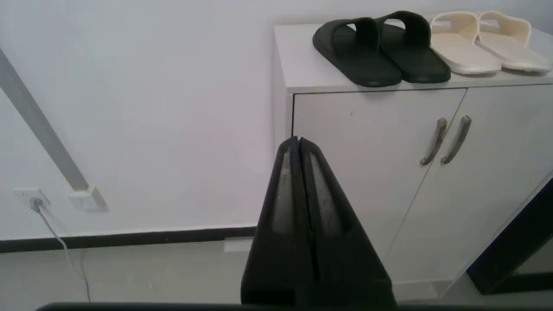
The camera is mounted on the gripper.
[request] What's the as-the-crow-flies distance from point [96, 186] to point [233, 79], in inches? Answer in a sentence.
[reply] The distance of point [96, 186] from point [233, 79] is about 22.9in.
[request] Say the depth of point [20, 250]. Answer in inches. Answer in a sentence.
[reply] From the viewpoint of this photo, point [20, 250] is 41.5in away.
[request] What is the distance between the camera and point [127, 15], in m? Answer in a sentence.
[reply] The camera sees point [127, 15] at a depth of 0.585m.
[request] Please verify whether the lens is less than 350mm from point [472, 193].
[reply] No.
